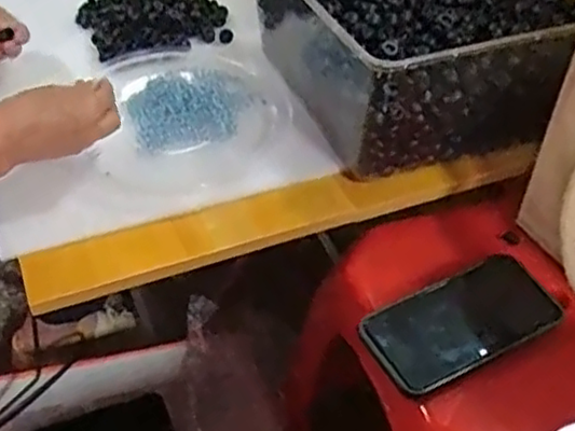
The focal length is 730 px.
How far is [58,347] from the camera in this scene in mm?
1051

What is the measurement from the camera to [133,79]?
780mm

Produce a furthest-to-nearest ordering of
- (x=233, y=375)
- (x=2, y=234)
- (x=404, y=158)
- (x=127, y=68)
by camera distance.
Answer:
(x=233, y=375) > (x=127, y=68) > (x=404, y=158) > (x=2, y=234)

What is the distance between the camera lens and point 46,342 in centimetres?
104.1

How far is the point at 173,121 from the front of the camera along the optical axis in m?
0.733

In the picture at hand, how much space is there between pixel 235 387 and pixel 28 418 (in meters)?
0.252

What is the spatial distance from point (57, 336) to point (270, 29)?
54.2cm

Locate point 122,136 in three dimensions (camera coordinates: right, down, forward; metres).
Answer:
(-0.163, -0.079, 0.706)

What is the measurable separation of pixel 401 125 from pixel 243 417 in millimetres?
431

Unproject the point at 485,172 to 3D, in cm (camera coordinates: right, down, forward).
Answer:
(19.1, -4.1, 72.9)

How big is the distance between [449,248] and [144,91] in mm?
351

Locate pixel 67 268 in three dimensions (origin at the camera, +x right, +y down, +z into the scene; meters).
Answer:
(-0.201, 0.049, 0.649)

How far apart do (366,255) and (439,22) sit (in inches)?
8.98

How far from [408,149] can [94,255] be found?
304mm

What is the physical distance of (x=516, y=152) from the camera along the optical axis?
0.728 metres

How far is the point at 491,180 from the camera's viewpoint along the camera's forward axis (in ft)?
2.405

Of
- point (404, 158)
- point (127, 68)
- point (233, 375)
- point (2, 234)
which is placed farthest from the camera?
point (233, 375)

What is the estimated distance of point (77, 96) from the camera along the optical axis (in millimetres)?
645

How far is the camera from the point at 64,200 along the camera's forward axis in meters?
0.662

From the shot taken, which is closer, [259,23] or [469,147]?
[469,147]

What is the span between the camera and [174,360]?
928 millimetres

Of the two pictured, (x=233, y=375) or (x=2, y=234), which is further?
(x=233, y=375)

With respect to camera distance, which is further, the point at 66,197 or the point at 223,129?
the point at 223,129
